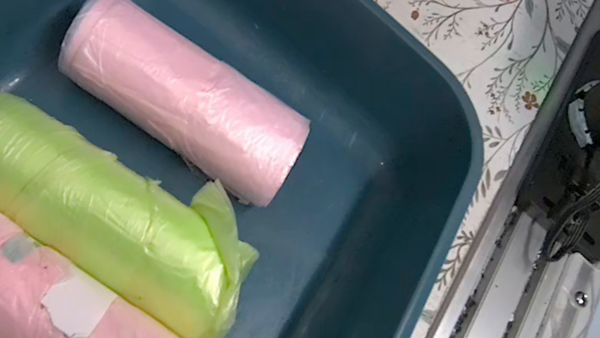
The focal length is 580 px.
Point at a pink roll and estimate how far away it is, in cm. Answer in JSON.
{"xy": [216, 118], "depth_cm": 29.5}
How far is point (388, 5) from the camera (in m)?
0.419
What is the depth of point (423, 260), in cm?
27.5
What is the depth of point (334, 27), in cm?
32.9
